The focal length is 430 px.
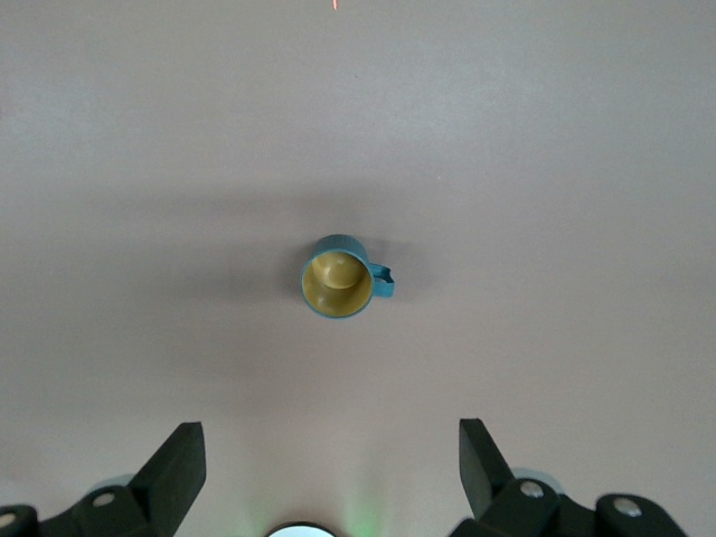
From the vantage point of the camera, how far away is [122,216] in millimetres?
547

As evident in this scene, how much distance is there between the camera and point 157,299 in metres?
0.579

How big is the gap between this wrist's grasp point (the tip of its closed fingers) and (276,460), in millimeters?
552

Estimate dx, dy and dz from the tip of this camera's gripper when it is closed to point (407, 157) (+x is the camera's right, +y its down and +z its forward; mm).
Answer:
(68, -197, 361)

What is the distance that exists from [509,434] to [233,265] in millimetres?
465

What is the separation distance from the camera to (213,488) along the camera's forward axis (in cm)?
66.8

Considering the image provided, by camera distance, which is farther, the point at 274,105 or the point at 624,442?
the point at 624,442

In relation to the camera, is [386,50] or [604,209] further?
[604,209]

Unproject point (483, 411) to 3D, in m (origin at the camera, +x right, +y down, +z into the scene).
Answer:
(0.178, 0.204, 0.625)

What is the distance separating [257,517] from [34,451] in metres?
0.353

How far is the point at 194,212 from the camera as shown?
545 mm

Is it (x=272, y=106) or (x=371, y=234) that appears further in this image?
(x=371, y=234)

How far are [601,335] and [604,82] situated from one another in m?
0.324

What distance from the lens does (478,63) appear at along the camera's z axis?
19.45 inches

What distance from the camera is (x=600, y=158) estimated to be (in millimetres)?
524

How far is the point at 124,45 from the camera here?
491 millimetres

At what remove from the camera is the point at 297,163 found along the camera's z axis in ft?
1.732

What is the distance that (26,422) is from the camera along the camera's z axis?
63.6 centimetres

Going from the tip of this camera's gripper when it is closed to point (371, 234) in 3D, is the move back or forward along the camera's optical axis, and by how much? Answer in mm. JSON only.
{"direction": "forward", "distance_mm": 389}

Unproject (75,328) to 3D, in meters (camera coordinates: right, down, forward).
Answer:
(-0.394, 0.080, 0.592)

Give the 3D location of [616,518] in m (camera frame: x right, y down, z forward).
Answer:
(0.055, 0.053, 0.092)

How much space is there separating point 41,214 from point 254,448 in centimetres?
43.1

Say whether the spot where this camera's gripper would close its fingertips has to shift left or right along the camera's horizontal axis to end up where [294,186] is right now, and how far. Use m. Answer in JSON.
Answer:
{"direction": "left", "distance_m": 0.071}

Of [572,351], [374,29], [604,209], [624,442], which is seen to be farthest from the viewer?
[624,442]

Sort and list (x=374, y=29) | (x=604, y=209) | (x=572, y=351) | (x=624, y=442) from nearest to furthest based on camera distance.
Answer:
(x=374, y=29) → (x=604, y=209) → (x=572, y=351) → (x=624, y=442)

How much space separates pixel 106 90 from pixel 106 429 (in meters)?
0.475

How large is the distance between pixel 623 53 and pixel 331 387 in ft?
1.813
